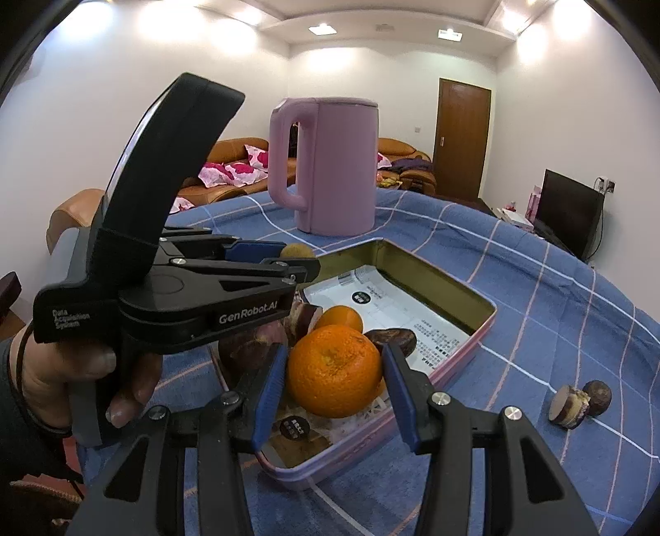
depth to the spot at pixel [535, 224]	4.9ft
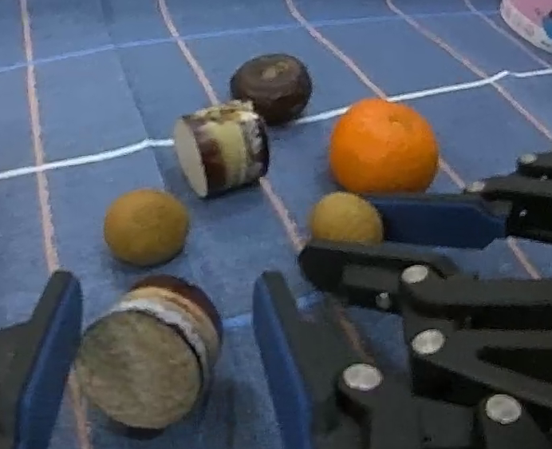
depth to the spot at pixel [471, 168]	0.7ft
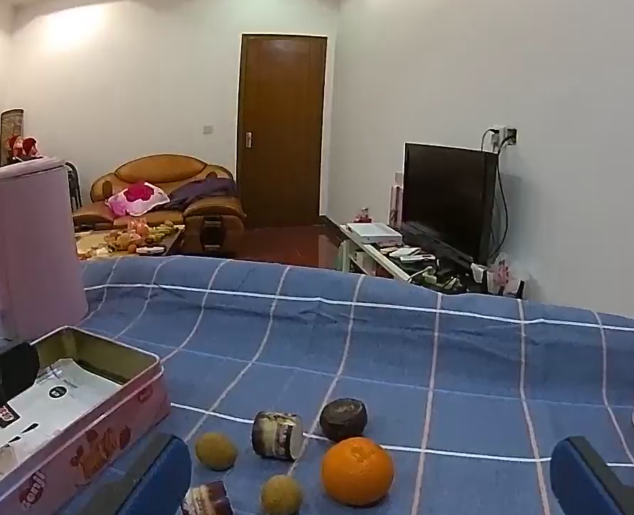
depth to the spot at pixel [321, 13]	13.7ft
